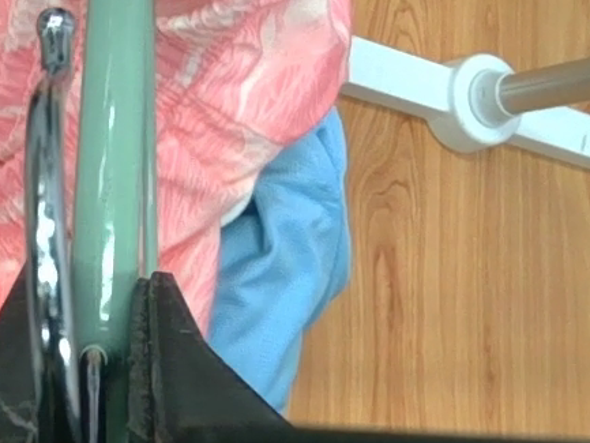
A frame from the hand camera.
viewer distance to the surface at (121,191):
13 centimetres
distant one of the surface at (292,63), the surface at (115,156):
The surface at (292,63)
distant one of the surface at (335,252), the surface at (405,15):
The surface at (405,15)
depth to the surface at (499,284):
60 centimetres
